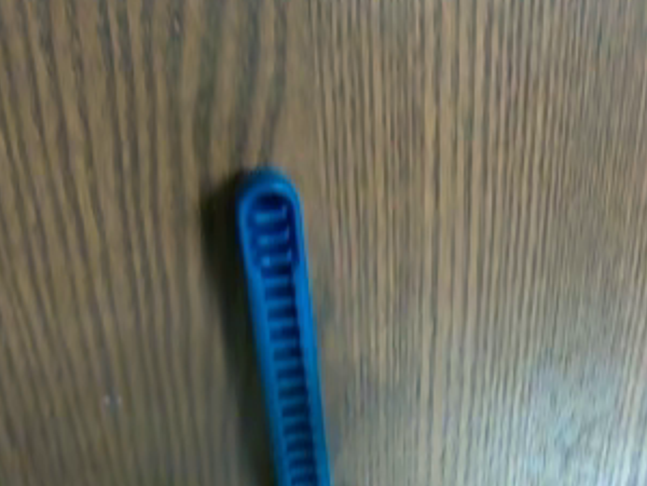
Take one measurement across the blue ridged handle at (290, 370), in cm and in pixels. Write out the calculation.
Physical size ~ 1.0 cm
Opposite edges: (262, 374), (317, 367)
Size in pixels = sqrt((317 - 262)**2 + (374 - 367)**2) = 55 px
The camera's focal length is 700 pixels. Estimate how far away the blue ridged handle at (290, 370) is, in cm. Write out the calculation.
Depth = focal length * physical size / size in pixels = 700 * 1.0 / 55 = 12.7 cm
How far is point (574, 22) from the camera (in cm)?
12.5
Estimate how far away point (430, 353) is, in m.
0.146
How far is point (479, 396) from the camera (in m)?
0.153
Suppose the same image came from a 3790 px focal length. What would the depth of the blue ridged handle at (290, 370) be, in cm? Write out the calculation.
Depth = focal length * physical size / size in pixels = 3790 * 1.0 / 55 = 68.9 cm
